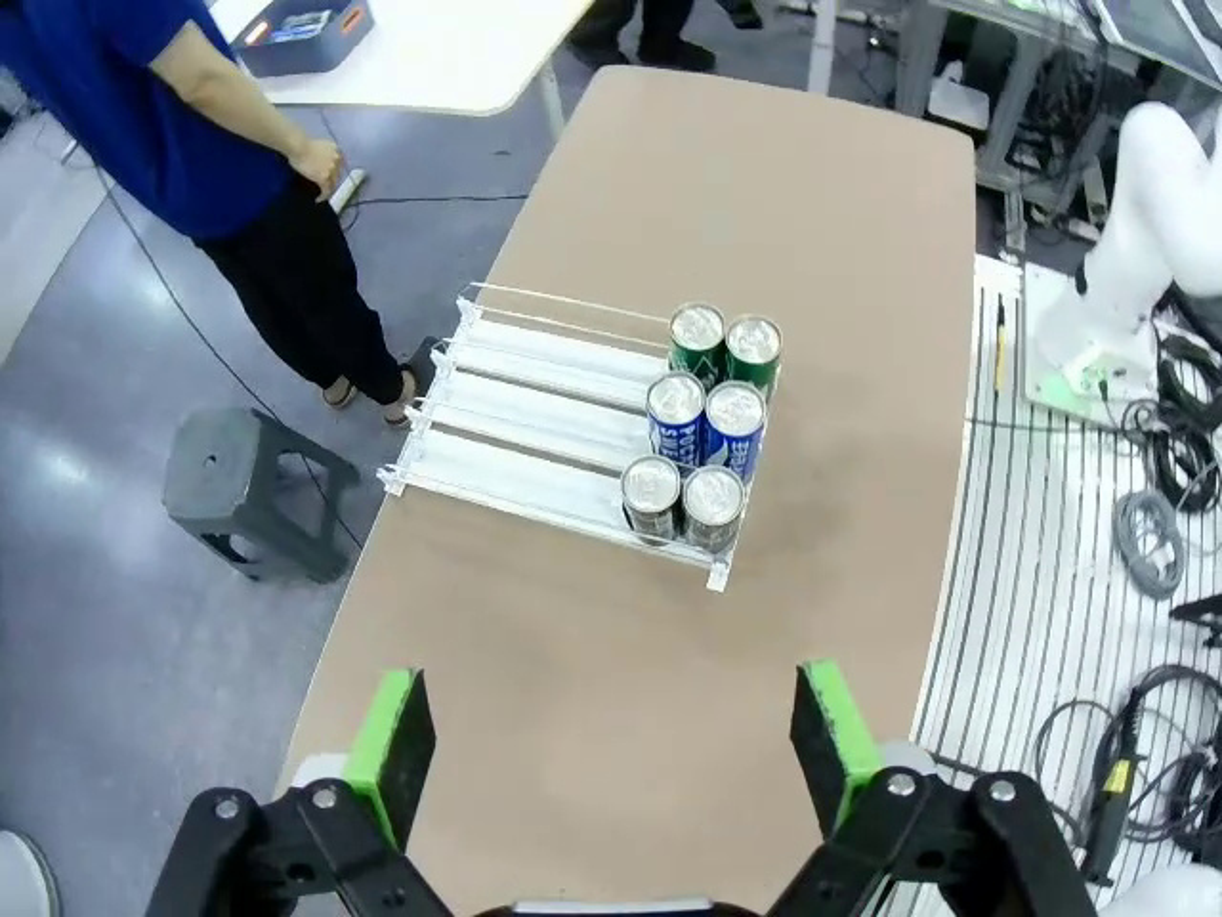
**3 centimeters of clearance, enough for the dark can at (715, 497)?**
no

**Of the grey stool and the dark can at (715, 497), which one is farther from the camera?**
grey stool

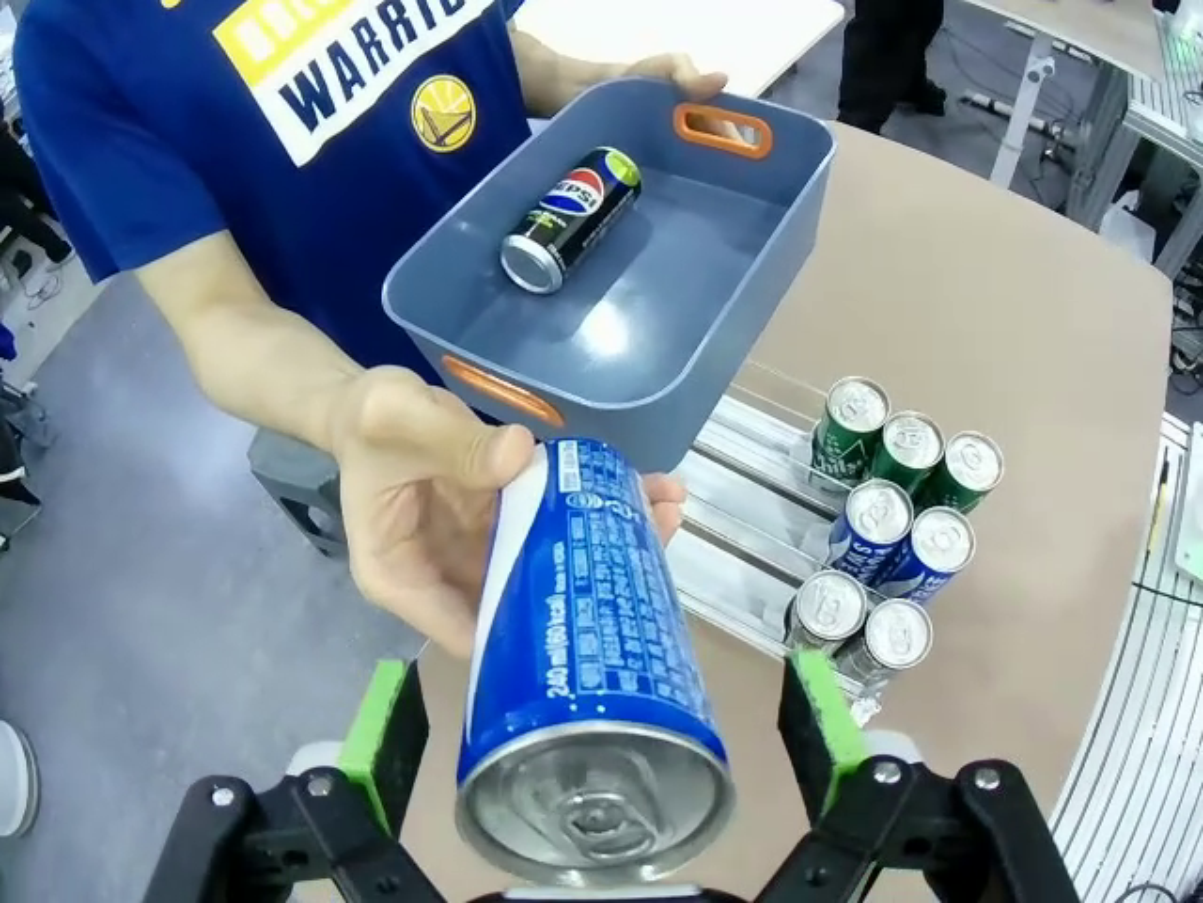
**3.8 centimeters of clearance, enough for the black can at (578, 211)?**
no

